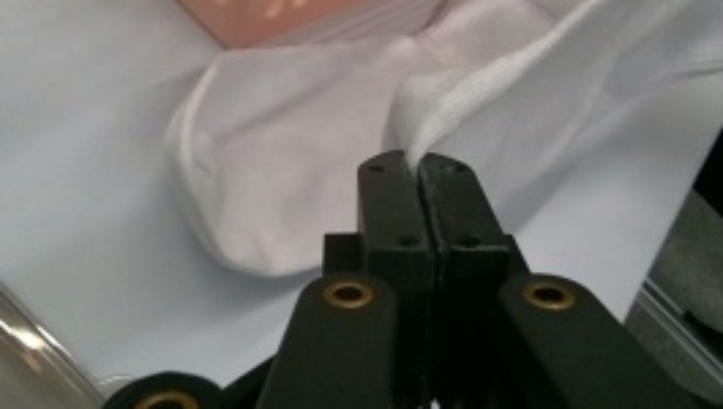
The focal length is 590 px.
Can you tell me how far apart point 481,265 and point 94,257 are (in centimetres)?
11.6

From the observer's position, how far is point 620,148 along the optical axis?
0.999ft

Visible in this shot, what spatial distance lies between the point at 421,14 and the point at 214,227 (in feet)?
0.568

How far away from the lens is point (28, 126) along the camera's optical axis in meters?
0.170

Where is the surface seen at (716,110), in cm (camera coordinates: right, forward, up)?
(22.8, 38.1, 6.1)

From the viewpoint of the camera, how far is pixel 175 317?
15.8cm

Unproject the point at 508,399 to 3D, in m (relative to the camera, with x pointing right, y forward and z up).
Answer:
(0.019, 0.075, -0.025)

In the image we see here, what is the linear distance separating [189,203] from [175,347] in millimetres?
42

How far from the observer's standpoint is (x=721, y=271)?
142.3 centimetres

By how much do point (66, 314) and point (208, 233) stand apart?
0.043 m

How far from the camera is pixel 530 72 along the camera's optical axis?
171 millimetres

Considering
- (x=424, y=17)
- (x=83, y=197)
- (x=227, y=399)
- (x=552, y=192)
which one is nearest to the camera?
(x=227, y=399)

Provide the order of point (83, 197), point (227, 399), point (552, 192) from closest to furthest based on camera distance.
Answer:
point (227, 399)
point (83, 197)
point (552, 192)

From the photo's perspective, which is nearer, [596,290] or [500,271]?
[500,271]

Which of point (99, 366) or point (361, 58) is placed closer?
point (99, 366)

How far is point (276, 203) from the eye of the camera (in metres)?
0.193

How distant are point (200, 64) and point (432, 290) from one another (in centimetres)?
15.8

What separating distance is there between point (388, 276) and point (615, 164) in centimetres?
24.7

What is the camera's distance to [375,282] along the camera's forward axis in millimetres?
77

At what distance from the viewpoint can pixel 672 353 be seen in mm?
1226

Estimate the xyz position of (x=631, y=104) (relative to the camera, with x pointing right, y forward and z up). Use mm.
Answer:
(153, 337, 57)

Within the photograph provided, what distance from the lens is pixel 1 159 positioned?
161mm
